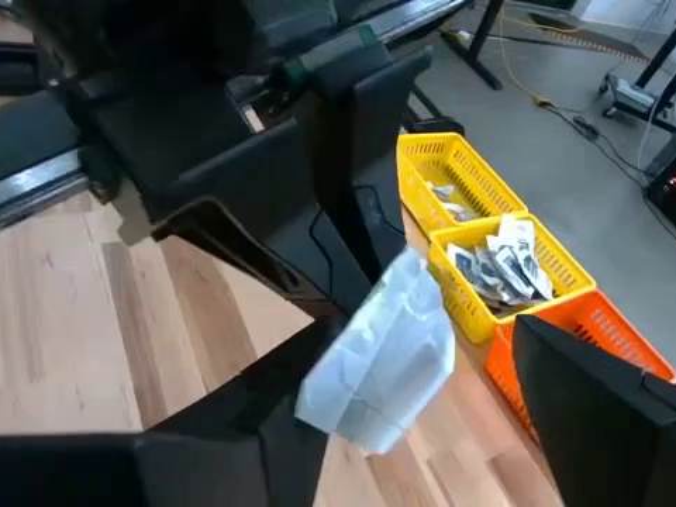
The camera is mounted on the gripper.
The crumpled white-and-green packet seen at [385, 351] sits 8.9 cm from the camera.
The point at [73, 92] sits 8.7 cm from the camera.
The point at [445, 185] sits 58.3 cm from the camera.
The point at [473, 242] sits 47.4 cm from the camera.
